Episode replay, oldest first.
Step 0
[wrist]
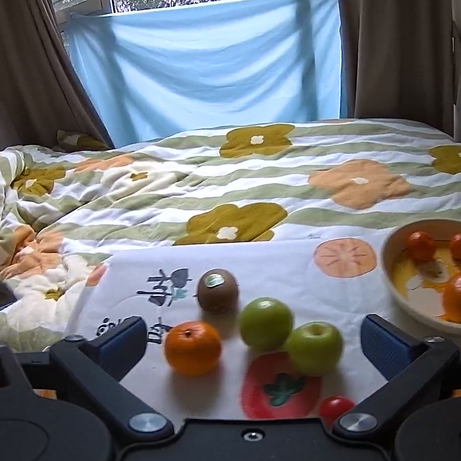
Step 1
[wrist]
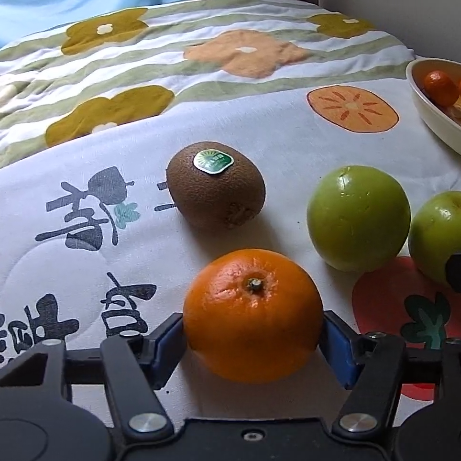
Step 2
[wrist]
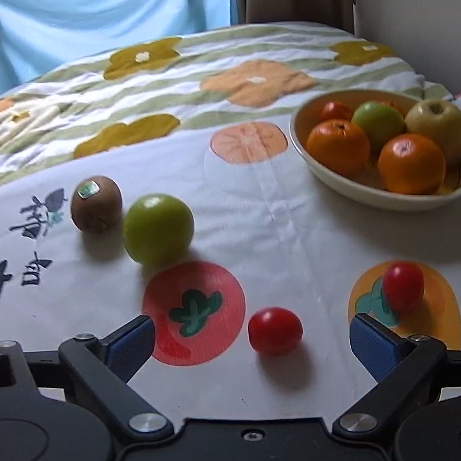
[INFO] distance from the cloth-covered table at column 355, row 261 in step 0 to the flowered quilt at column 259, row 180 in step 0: 63.2 centimeters
